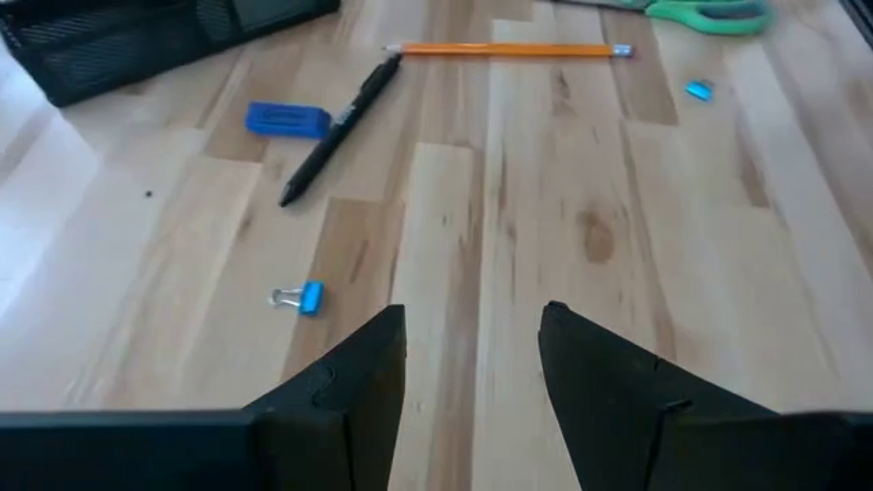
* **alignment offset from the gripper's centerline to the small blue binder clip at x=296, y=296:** Left by 0.080 metres, down by 0.039 metres
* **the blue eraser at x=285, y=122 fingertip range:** 0.208 metres
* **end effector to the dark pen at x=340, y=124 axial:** 0.179 metres
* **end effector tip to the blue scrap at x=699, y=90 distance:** 0.297 metres
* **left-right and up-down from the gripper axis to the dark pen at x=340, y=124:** Left by 0.071 metres, up by 0.035 metres
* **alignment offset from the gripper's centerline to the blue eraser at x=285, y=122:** Left by 0.103 metres, up by 0.037 metres
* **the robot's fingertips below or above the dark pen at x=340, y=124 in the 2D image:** Below
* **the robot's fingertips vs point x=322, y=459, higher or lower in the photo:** Higher
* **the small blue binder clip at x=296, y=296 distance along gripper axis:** 0.097 metres
